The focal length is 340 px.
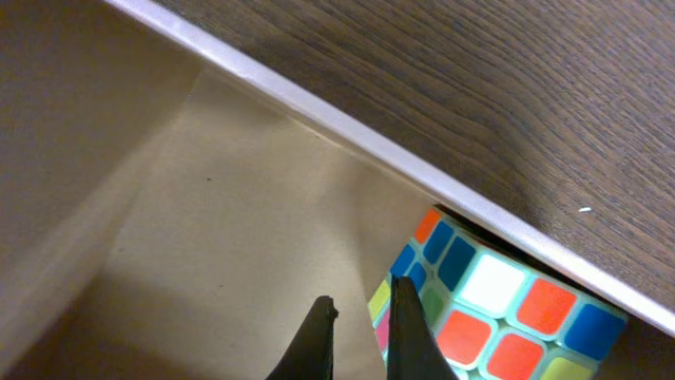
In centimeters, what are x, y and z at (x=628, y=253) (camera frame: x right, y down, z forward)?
(14.5, 3.2, 16.8)

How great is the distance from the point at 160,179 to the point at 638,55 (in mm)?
221

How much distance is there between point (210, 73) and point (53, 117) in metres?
0.069

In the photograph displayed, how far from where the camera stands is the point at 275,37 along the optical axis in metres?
0.144

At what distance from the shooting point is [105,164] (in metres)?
0.147

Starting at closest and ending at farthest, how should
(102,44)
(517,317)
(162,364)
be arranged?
(517,317)
(102,44)
(162,364)

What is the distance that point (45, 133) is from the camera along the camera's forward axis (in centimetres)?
14.4

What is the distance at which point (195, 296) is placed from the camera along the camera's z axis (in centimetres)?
15.9

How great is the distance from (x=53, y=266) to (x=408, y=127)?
171mm

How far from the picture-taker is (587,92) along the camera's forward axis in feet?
0.507

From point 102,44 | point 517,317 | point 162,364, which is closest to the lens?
point 517,317

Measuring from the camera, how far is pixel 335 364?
0.546 feet

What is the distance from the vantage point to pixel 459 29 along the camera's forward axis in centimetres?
14.7

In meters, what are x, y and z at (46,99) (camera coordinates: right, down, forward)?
(-0.120, -0.037, 0.142)

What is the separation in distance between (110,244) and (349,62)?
0.133 m

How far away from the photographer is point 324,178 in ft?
0.503

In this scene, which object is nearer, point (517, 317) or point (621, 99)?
point (517, 317)

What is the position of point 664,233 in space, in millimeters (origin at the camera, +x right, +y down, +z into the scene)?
(163, 22, 167)

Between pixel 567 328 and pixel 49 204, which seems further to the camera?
pixel 49 204

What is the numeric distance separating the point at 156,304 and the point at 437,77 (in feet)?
0.539

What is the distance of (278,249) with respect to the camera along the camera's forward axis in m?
0.157

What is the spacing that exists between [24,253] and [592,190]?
262 millimetres

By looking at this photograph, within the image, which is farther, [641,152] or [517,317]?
[641,152]
